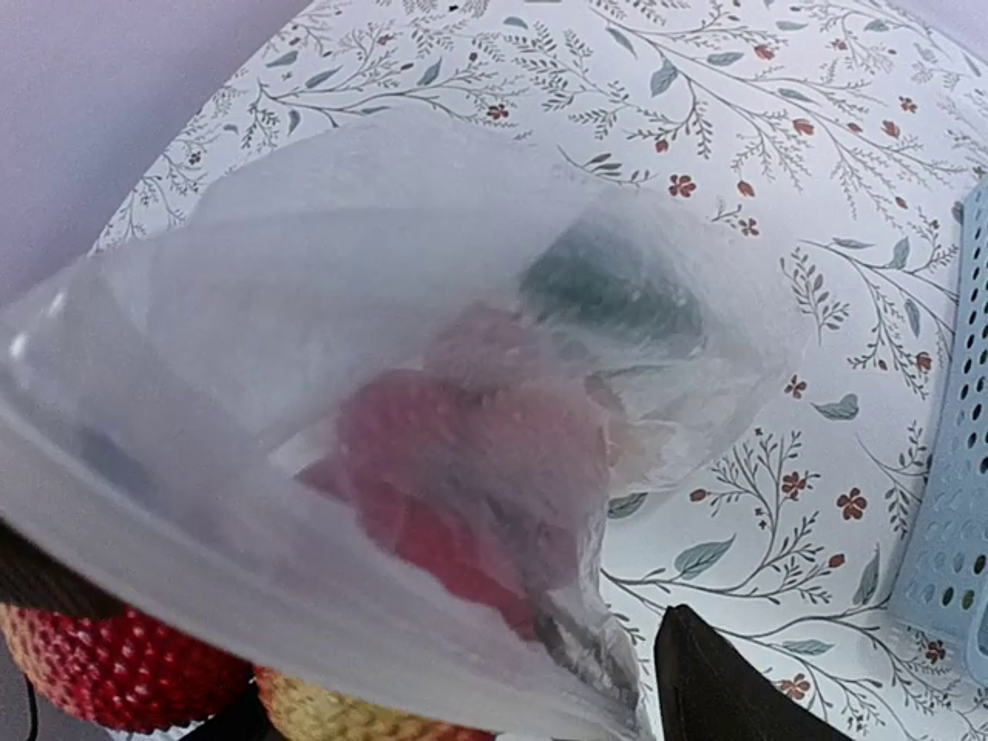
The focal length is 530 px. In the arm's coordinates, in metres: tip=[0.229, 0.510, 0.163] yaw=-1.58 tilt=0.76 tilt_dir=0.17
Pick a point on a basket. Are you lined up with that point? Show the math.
Basket: pixel (923, 602)
Spot straight below the gripper: (557, 572)
Offset right in the picture ≈ 0.169 m
Offset up in the picture ≈ -0.032 m
Picture right, in the arm's axes = (cos(yaw), sin(yaw)) = (cos(-1.58), sin(-1.58)) = (-0.009, -1.000)
Picture up, in the arm's axes = (-sin(yaw), cos(yaw)) = (1.000, -0.009)
Move = offset right × picture right + offset up × picture up = 0.169 × (-0.009, -1.000) + (-0.032) × (1.000, -0.009) = (-0.034, -0.169) m
Goal = tip + move = (0.229, 0.510) + (-0.034, -0.169) = (0.195, 0.341) m
Distance to move = √((-0.034)² + (-0.169)²) = 0.172 m
Lined up (within 0.02 m)? 0.172 ≥ 0.02, so no
